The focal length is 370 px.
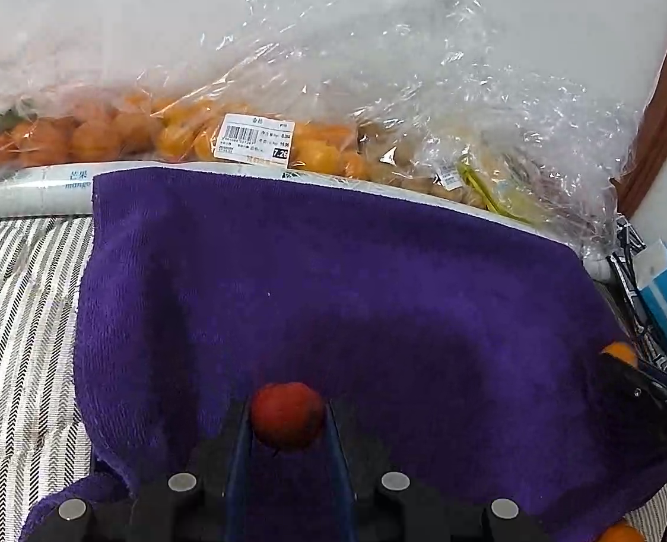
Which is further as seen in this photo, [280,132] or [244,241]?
[280,132]

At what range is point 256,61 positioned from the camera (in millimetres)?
240

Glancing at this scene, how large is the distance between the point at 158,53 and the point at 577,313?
0.387 m

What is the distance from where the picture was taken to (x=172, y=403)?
0.114 meters

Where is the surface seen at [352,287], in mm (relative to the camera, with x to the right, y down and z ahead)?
(10, 9, 200)

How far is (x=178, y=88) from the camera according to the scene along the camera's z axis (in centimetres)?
23.9

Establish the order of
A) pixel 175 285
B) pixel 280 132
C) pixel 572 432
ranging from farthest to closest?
pixel 280 132, pixel 572 432, pixel 175 285

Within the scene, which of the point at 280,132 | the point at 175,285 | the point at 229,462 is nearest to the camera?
the point at 229,462

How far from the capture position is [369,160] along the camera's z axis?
0.276 m

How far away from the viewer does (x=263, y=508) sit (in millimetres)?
106

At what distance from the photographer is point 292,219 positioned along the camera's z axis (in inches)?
7.84

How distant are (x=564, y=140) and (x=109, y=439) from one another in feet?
1.360

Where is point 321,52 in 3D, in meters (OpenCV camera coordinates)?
(-0.003, -0.174, 0.252)

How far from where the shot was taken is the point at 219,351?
14.7 centimetres

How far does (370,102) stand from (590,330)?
0.254 metres

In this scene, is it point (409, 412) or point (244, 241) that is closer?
point (409, 412)

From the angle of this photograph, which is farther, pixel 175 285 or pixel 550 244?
pixel 550 244

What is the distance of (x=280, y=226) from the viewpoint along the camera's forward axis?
0.197 m

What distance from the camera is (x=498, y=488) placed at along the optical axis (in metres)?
0.137

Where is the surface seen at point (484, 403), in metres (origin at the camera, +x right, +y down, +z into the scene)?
(0.081, 0.066, 0.171)

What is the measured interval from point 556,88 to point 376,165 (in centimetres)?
22.2

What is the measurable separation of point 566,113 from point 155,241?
375mm

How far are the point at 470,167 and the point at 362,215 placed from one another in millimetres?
129
